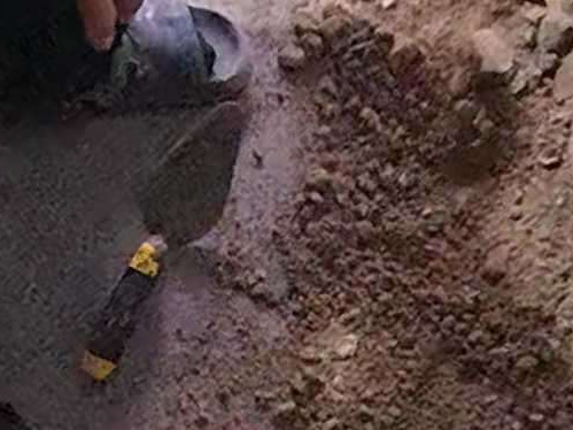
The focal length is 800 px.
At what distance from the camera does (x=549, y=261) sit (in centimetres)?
72.8

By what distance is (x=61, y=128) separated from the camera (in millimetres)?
739

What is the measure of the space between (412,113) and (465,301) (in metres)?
0.209

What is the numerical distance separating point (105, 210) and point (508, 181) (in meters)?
0.392

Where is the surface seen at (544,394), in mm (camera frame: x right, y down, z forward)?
(224, 156, 689)

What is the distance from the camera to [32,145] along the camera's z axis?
0.734 metres

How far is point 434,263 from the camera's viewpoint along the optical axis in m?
0.753

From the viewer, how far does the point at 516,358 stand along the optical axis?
2.318ft

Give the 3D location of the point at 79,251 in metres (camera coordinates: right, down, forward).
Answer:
(-0.187, 0.033, 0.722)

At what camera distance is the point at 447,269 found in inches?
29.59

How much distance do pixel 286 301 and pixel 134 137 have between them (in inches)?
8.30

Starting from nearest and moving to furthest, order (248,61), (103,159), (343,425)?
(343,425), (103,159), (248,61)

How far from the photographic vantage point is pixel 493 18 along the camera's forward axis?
846mm

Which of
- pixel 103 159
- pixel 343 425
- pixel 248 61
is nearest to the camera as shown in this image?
pixel 343 425

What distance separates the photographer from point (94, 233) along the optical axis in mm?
728

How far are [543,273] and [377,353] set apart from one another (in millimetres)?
169

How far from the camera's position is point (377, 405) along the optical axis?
2.262ft

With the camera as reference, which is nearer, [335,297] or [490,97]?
[335,297]

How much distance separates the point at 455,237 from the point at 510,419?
178mm

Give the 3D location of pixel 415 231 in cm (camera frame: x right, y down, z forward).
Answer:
(12.5, 1.6, 77.1)

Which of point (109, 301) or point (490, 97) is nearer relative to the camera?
point (109, 301)

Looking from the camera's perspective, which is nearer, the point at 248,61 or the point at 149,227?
the point at 149,227

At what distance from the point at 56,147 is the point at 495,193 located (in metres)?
0.424
